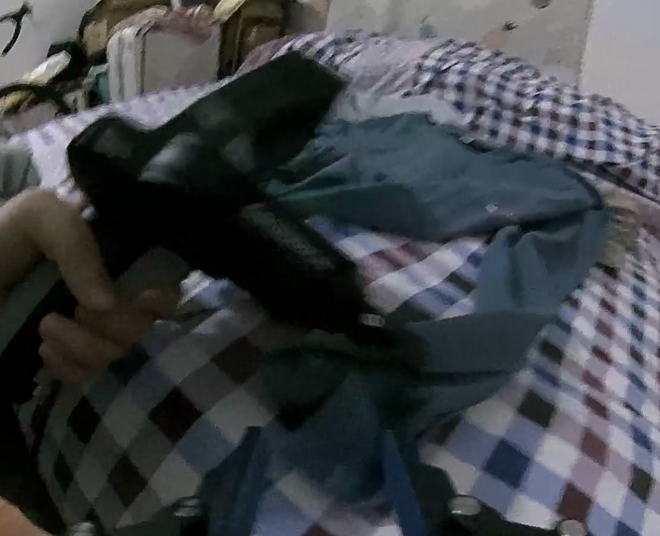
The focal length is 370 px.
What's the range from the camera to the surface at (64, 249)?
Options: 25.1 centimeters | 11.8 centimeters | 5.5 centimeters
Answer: 11.8 centimeters
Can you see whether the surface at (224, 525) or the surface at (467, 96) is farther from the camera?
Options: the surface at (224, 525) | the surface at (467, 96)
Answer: the surface at (467, 96)
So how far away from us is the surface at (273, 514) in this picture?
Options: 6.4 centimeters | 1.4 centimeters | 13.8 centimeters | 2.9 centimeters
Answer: 13.8 centimeters
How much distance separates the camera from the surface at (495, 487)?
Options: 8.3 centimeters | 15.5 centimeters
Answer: 15.5 centimeters
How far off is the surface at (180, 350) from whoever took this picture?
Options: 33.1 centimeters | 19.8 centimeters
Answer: 19.8 centimeters
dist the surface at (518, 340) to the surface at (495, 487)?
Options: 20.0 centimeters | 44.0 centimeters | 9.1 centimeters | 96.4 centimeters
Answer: 9.1 centimeters
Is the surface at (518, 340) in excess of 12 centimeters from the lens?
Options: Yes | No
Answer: Yes
